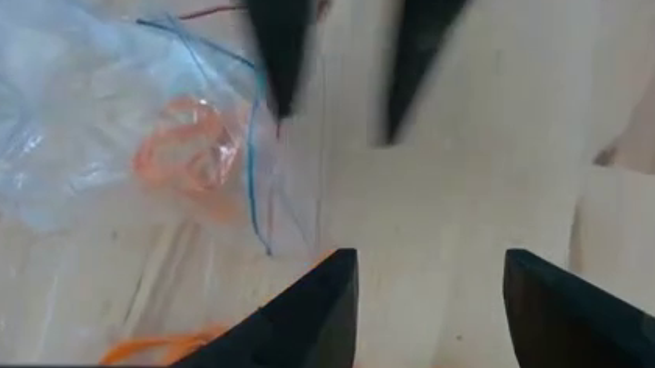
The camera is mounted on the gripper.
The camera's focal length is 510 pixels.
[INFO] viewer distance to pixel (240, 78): 26.1 cm
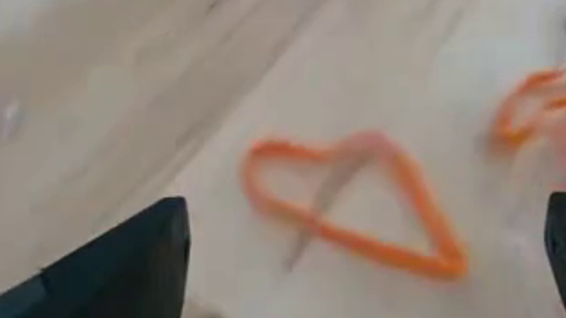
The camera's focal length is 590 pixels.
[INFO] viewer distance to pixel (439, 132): 20.3 cm
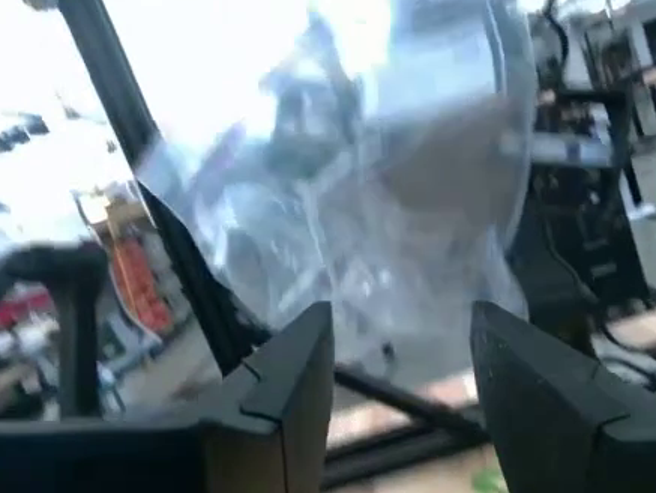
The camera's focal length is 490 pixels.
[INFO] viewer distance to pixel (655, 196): 333.3 cm
